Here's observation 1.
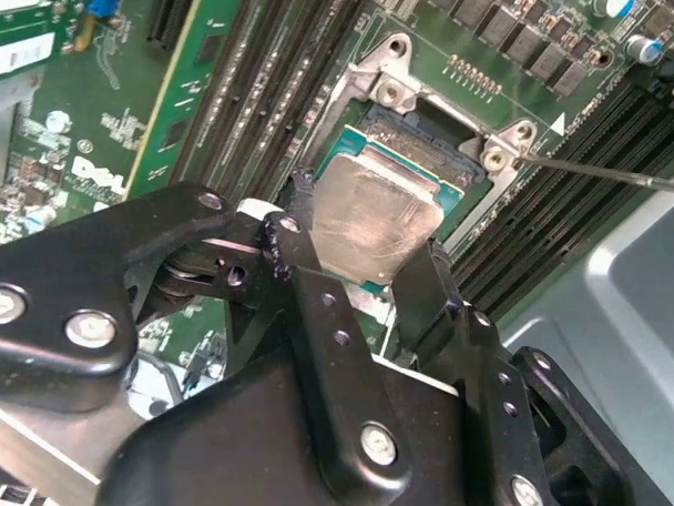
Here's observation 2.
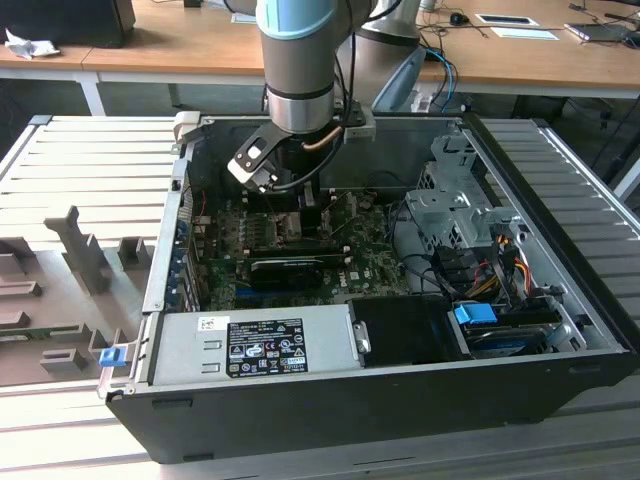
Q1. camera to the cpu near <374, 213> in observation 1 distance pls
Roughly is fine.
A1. 0.14 m

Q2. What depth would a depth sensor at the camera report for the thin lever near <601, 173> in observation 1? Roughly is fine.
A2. 0.13 m

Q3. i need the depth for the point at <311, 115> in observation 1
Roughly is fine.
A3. 0.16 m

